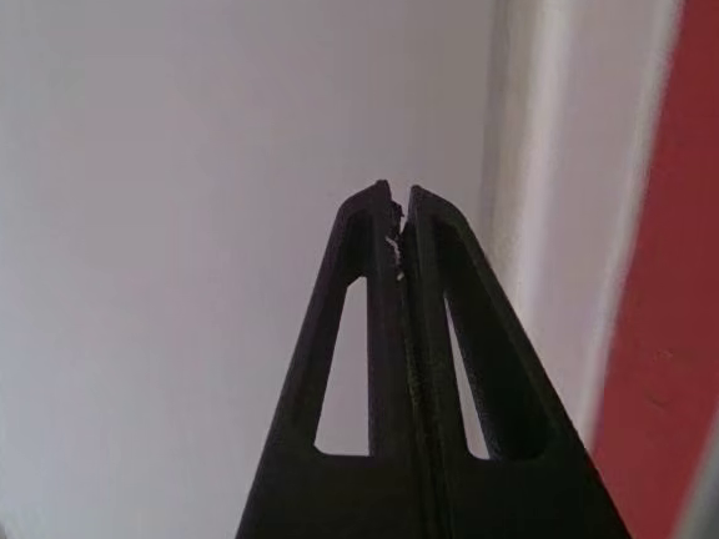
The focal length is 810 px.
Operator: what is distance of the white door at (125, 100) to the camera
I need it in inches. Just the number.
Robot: 22.4
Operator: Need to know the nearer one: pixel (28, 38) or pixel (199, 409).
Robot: pixel (28, 38)
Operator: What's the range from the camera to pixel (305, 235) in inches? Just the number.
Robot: 27.1
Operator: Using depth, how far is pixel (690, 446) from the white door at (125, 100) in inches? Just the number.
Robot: 22.2
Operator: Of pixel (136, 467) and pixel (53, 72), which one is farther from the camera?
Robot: pixel (136, 467)
